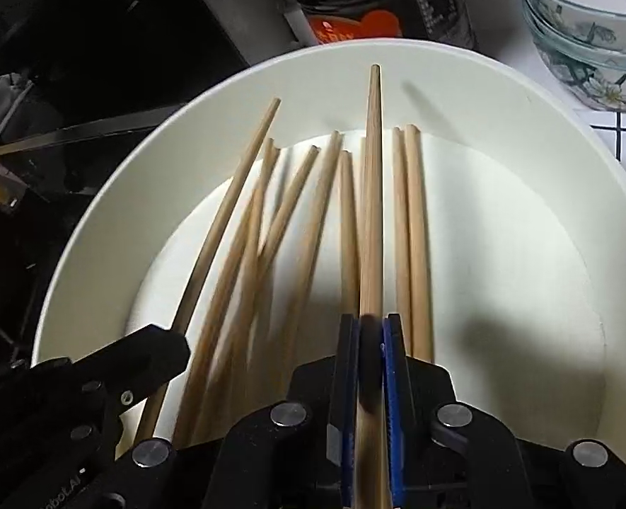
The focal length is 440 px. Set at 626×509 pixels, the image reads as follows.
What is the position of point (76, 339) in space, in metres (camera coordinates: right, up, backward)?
(-0.143, -0.052, -0.231)

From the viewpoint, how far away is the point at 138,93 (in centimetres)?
39.2

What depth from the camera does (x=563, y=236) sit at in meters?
0.168

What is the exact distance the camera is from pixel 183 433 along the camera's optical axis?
19.1 centimetres

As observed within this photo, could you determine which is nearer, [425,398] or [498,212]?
[425,398]

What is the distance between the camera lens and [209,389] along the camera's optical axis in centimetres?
20.0

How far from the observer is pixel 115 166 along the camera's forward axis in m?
0.423

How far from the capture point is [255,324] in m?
0.214

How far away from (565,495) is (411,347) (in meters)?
0.116

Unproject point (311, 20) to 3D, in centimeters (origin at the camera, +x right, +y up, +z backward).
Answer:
(-0.4, 13.5, -22.7)

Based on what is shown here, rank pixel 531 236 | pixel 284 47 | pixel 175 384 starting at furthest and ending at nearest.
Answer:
pixel 284 47 > pixel 175 384 > pixel 531 236

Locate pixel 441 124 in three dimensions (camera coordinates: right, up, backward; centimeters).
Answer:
(6.5, 6.6, -20.9)

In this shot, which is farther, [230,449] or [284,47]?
[284,47]

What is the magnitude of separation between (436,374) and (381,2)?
7.34 inches

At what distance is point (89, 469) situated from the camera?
0.101 m

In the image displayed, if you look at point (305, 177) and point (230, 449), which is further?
point (305, 177)

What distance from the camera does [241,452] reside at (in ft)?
0.230

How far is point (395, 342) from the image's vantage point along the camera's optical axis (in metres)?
0.109

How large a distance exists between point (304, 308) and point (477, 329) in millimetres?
81

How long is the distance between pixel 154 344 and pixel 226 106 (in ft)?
0.481

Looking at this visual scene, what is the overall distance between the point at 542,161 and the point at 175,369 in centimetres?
17.2

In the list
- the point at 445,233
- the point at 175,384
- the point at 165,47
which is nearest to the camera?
the point at 445,233

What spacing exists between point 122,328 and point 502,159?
0.245 meters
